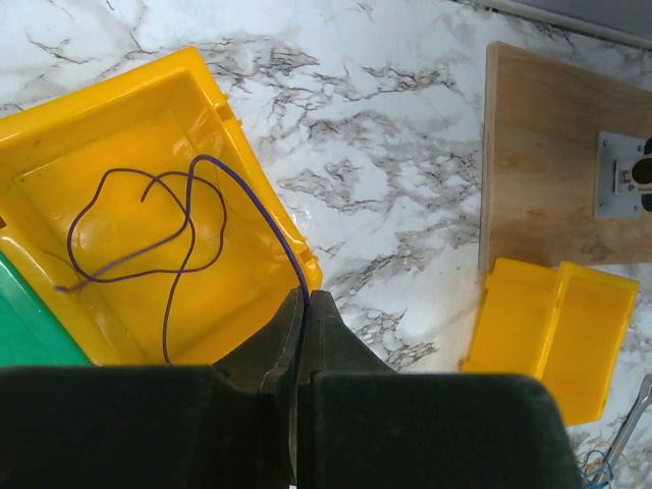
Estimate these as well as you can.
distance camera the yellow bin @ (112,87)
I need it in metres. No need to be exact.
0.18 m
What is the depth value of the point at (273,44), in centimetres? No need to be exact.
29 cm
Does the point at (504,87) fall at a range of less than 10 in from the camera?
no
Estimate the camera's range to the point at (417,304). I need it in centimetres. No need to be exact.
37 cm
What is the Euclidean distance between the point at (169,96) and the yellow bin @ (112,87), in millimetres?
37 mm
